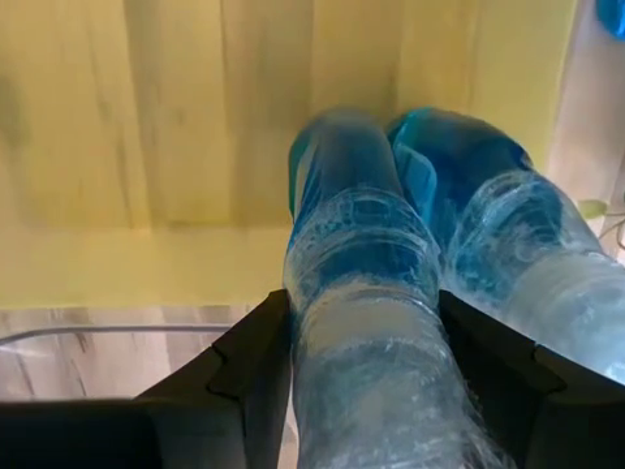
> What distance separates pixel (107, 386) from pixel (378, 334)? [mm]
264 millimetres
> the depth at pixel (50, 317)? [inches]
10.1 inches
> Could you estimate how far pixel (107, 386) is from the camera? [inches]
11.0 inches
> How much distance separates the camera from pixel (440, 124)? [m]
0.179 metres
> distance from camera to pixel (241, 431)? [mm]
60 millimetres
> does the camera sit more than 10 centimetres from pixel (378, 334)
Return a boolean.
False
